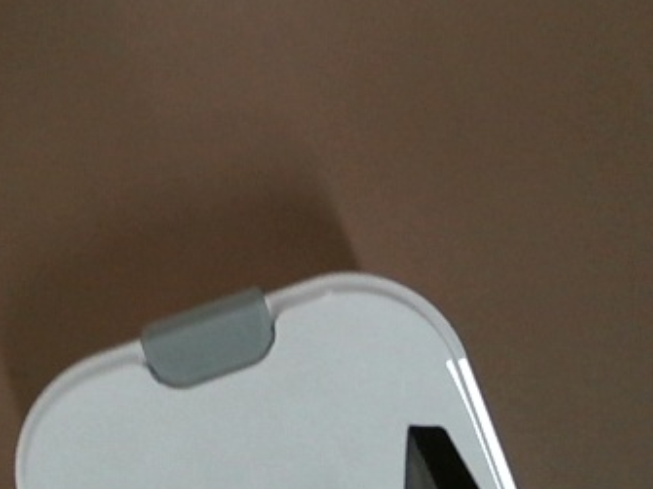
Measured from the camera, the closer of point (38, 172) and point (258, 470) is point (258, 470).
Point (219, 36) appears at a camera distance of 52 cm.
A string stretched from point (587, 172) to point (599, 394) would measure 15 cm.
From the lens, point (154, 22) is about 52 cm away.
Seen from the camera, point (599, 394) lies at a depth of 56 cm.
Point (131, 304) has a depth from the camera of 52 cm.
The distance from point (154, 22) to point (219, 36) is 5 cm.
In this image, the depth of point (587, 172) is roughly 55 cm.
